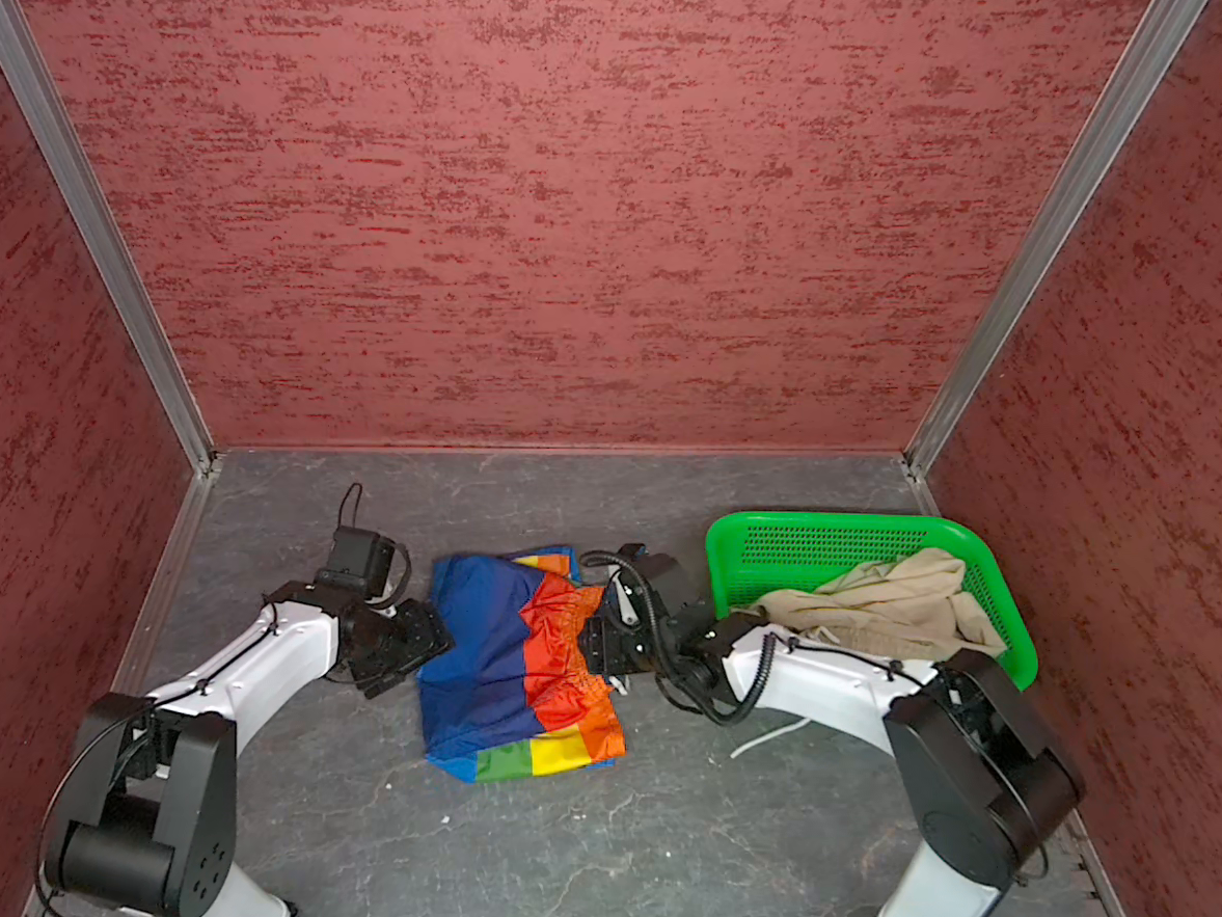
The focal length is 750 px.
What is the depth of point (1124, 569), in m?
0.86
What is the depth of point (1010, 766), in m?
0.49
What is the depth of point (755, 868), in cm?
83.4
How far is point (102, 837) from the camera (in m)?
0.46
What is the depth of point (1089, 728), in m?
0.91
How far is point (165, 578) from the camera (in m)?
1.13
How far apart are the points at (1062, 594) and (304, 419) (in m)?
1.11
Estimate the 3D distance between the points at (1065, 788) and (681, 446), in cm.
84.9
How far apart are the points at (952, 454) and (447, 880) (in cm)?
99.6
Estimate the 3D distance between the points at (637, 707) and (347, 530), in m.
0.44
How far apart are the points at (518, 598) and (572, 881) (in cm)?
34.9
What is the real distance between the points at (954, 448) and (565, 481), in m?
0.62
